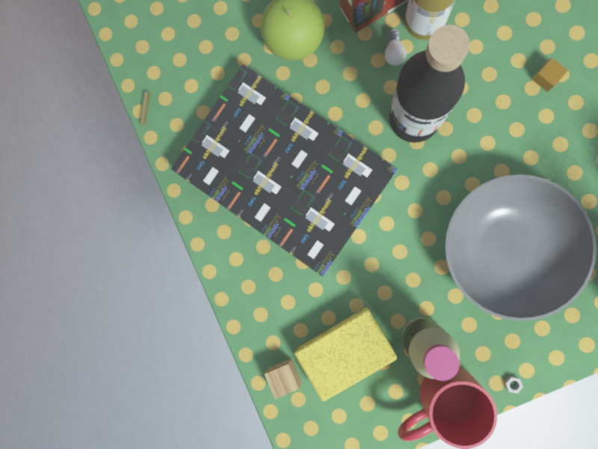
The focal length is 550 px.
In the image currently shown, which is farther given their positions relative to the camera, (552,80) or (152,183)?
(152,183)

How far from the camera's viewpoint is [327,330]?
0.631 metres

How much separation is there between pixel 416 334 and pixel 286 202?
0.662ft

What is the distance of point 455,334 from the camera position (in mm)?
627

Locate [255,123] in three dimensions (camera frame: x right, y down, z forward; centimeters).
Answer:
(-5.0, -11.6, 63.1)

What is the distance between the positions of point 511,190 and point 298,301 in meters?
0.270

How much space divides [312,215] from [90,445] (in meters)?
1.296

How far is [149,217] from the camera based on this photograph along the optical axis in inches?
62.16

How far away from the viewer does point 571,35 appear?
0.628 metres

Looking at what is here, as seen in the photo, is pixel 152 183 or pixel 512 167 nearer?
pixel 512 167

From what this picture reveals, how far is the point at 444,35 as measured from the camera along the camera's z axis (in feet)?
1.353

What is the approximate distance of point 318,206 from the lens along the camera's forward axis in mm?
620

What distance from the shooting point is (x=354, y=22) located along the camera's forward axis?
0.624 m

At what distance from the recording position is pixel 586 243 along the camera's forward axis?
0.581 metres

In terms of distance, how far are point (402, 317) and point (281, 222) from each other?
0.580 feet

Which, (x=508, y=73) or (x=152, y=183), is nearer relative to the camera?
(x=508, y=73)

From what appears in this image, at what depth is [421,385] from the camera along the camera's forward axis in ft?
2.057

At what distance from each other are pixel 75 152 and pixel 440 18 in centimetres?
130.1

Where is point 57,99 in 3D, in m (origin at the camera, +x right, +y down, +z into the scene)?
(-0.709, -0.366, 1.621)

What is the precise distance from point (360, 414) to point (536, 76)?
43.0 centimetres

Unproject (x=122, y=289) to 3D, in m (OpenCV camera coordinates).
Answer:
(-0.504, 0.187, 1.578)
